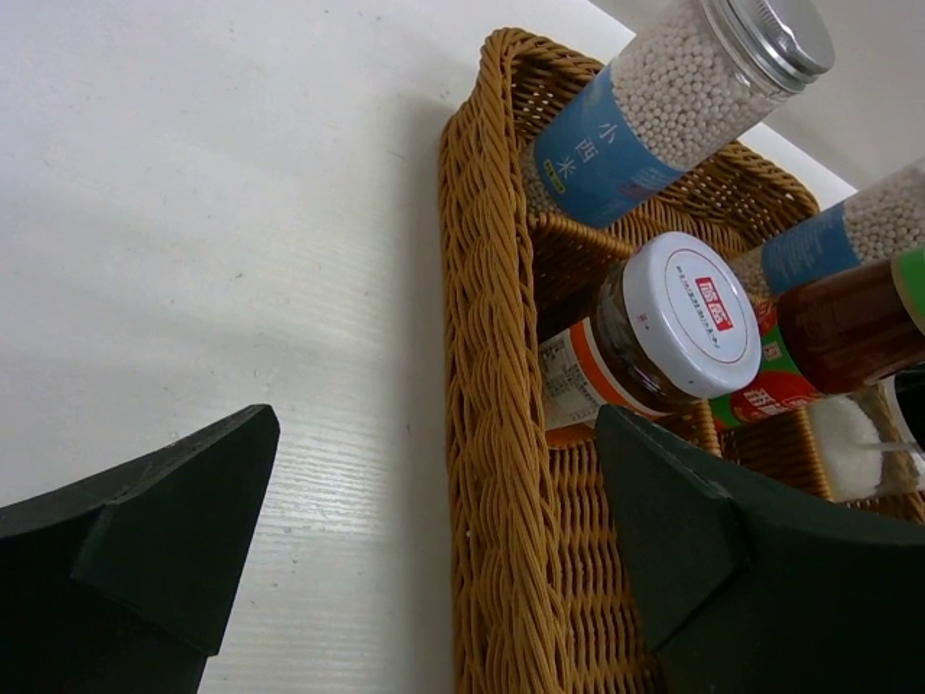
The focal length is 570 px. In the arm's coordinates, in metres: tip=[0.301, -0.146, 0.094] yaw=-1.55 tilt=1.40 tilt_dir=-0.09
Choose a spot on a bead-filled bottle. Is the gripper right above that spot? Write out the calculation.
Bead-filled bottle: at (651, 123)
Spot straight below the gripper: (325, 488)
Gap right in the picture: about 0.080 m
Gap up in the picture: about 0.131 m
Picture right, in the arm's axes = (cos(yaw), sin(yaw)) = (cos(-1.55), sin(-1.55)) = (0.021, -1.000)
Picture up, in the arm's axes = (-sin(yaw), cos(yaw)) = (1.000, 0.021)
Move = gap right * picture right + gap up * picture up = 0.080 * (0.021, -1.000) + 0.131 * (1.000, 0.021) = (0.133, -0.077) m
New position = tip + move = (0.301, -0.146) + (0.133, -0.077) = (0.434, -0.223) m
Length of the move = sqrt(0.133^2 + (-0.077)^2) = 0.154 m
Lined up (within 0.02 m)? 0.154 >= 0.02, so no
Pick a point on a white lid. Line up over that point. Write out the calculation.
White lid: at (697, 311)
Spot straight below the gripper: (325, 488)
Gap right in the picture: about 0.089 m
Gap up in the picture: about 0.049 m
Picture right, in the arm's axes = (cos(yaw), sin(yaw)) = (cos(-1.55), sin(-1.55)) = (0.021, -1.000)
Picture up, in the arm's axes = (-sin(yaw), cos(yaw)) = (1.000, 0.021)
Move = gap right * picture right + gap up * picture up = 0.089 * (0.021, -1.000) + 0.049 * (1.000, 0.021) = (0.051, -0.088) m
New position = tip + move = (0.301, -0.146) + (0.051, -0.088) = (0.352, -0.234) m
Length of the move = sqrt(0.051^2 + (-0.088)^2) = 0.102 m
Already lined up (within 0.02 m)? 0.102 >= 0.02, so no
